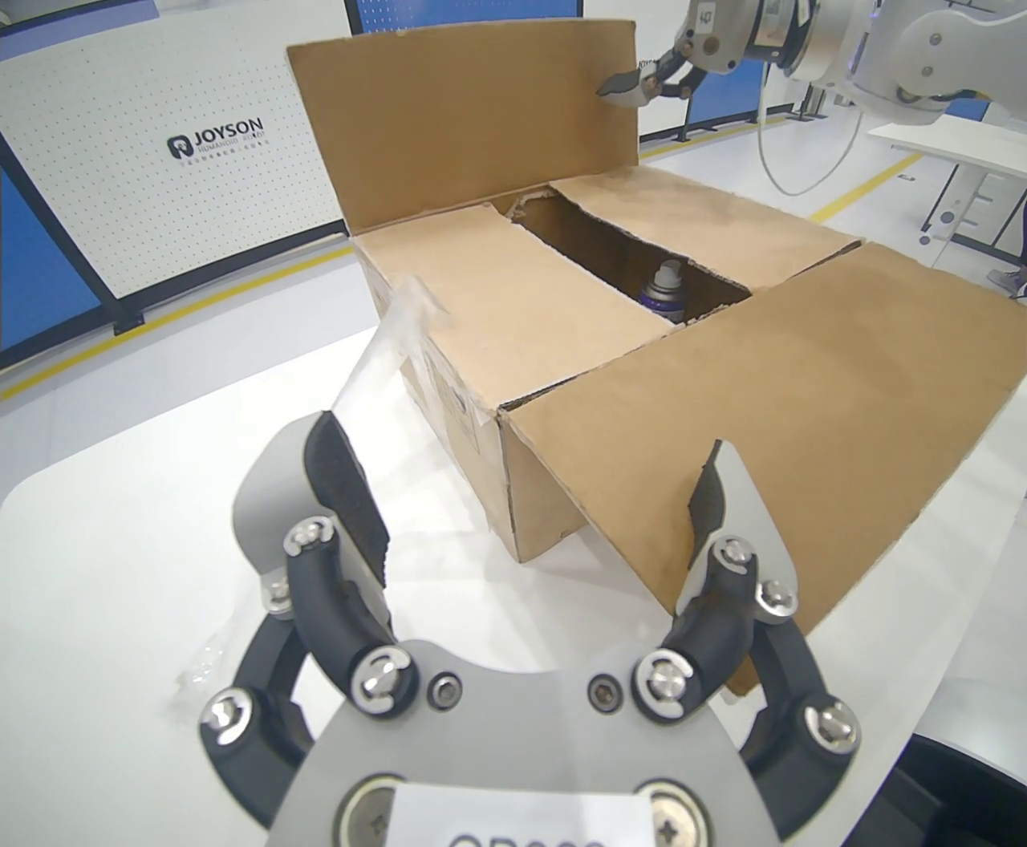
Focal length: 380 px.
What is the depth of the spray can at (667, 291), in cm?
31.7
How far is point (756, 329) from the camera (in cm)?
19.2
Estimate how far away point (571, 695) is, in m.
0.061
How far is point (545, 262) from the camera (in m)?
0.254
